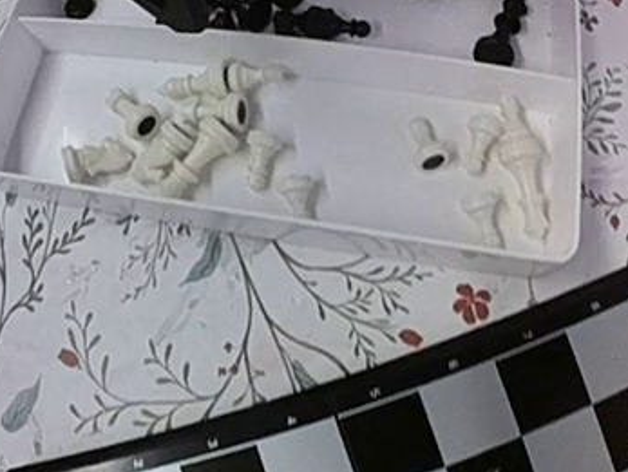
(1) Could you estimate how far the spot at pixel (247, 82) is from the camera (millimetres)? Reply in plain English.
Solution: The spot at pixel (247, 82) appears at a camera distance of 272 mm.
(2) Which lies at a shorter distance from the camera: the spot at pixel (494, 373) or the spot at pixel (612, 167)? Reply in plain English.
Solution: Looking at the spot at pixel (494, 373) and the spot at pixel (612, 167), what sits nearer the lens is the spot at pixel (494, 373).
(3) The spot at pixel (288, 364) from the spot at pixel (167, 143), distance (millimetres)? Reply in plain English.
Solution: The straight-line distance between the spot at pixel (288, 364) and the spot at pixel (167, 143) is 111 mm.
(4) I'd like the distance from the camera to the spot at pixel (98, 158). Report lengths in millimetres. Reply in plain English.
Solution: The spot at pixel (98, 158) sits 271 mm from the camera.
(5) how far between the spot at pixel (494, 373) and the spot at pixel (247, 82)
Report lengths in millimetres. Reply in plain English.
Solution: The spot at pixel (494, 373) and the spot at pixel (247, 82) are 164 mm apart.
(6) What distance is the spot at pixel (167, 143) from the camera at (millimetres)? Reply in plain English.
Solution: The distance from the camera to the spot at pixel (167, 143) is 271 mm.
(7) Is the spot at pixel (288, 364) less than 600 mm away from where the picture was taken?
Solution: Yes
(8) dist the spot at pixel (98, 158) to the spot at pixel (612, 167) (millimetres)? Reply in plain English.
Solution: The actual distance between the spot at pixel (98, 158) and the spot at pixel (612, 167) is close to 237 mm.
